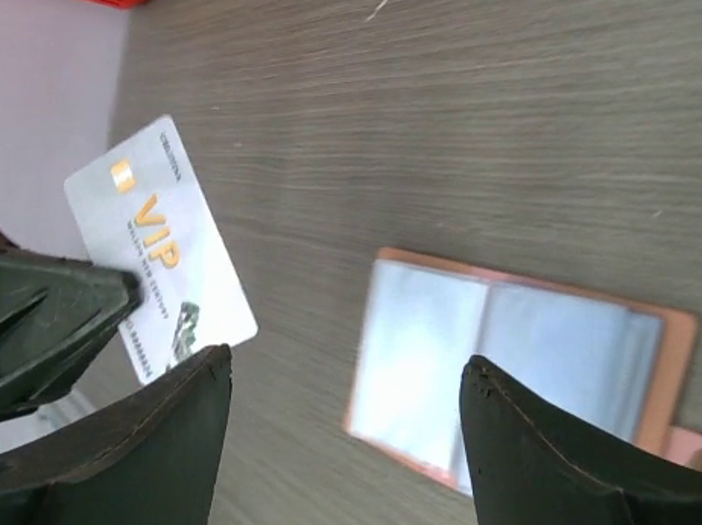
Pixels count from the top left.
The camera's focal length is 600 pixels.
### Of the spot at (x=70, y=401) and the spot at (x=134, y=138), which has the smaller depth?
the spot at (x=134, y=138)

### What distance is there between the spot at (x=676, y=52) and the spot at (x=646, y=261)?
about 0.081 m

### Depth to the spot at (x=509, y=389), please.
about 0.115 m

### How far away from the viewer does the spot at (x=646, y=261) sit?
about 0.226 m

### distance camera the spot at (x=520, y=117)
about 0.277 m

